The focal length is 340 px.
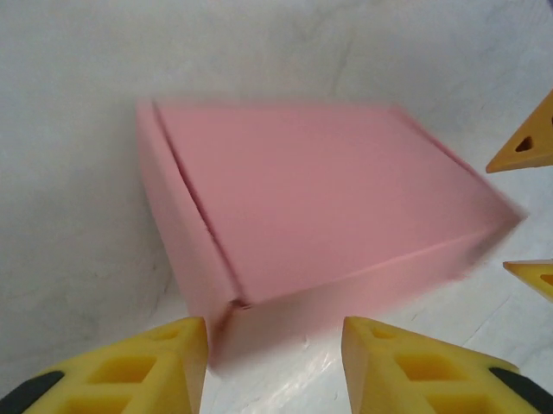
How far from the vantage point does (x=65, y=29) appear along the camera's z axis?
0.554 feet

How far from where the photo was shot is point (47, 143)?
0.500 feet

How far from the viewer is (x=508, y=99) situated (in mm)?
363

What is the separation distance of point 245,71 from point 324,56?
0.232 feet

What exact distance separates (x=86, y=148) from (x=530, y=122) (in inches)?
7.41

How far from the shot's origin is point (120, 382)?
0.071 metres

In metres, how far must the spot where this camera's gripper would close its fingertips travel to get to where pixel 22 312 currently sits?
0.108

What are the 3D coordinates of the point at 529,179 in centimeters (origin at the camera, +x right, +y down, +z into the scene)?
(26.0, -2.9, 33.8)

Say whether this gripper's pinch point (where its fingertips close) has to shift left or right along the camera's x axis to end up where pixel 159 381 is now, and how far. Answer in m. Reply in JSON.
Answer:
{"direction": "left", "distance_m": 0.021}

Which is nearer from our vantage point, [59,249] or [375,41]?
[59,249]

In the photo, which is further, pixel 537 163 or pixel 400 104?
pixel 400 104

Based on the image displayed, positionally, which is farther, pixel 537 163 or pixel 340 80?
pixel 340 80

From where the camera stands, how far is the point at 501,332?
261 mm

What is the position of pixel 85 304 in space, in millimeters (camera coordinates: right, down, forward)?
(-79, 41, 143)

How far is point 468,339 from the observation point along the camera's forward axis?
24.3 centimetres

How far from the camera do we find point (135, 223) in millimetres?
161

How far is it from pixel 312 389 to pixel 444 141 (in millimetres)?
228

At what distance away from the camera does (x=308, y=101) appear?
230 millimetres

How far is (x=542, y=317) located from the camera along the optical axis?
290 millimetres

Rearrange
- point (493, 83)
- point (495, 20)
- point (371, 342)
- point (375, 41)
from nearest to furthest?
point (371, 342) → point (375, 41) → point (493, 83) → point (495, 20)

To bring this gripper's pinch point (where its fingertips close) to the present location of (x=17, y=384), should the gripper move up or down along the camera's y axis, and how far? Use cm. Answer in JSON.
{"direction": "down", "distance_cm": 3.2}

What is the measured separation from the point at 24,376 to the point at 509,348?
31.2 cm

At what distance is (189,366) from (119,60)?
0.540ft

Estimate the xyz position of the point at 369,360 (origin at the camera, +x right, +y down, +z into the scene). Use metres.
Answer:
(0.020, 0.032, 0.070)

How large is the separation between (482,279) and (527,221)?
0.329ft

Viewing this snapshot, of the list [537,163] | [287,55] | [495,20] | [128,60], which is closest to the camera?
[537,163]

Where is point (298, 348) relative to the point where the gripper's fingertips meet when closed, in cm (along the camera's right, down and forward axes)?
(1.4, 4.1, 8.9)
